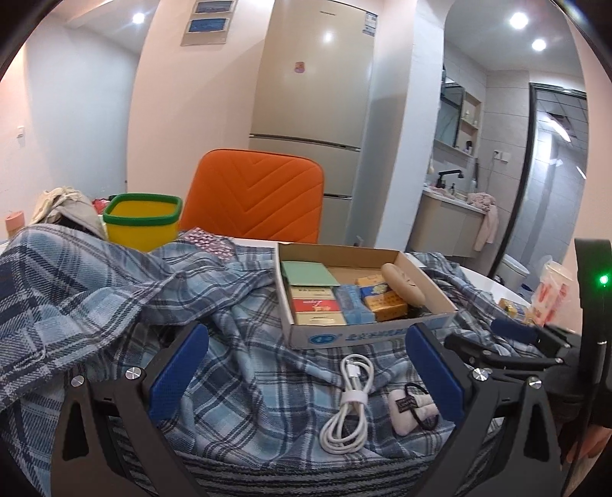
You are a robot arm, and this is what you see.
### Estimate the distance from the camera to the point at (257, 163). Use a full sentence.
From the lens, the point at (257, 163) is about 0.527 m away.

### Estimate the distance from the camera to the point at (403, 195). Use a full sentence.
From the lens, the point at (403, 195) is about 1.247 m away.

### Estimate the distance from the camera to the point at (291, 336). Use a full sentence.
From the lens, the point at (291, 336) is about 0.225 m away.

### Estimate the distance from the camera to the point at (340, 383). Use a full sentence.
From the lens, the point at (340, 383) is about 0.194 m away.

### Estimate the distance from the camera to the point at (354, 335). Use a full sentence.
From the lens, the point at (354, 335) is about 0.243 m away.

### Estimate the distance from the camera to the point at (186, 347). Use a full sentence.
From the lens, the point at (186, 347) is about 0.083 m away.

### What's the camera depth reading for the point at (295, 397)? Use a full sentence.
From the viewpoint of this photo, the point at (295, 397) is 0.187 m away.

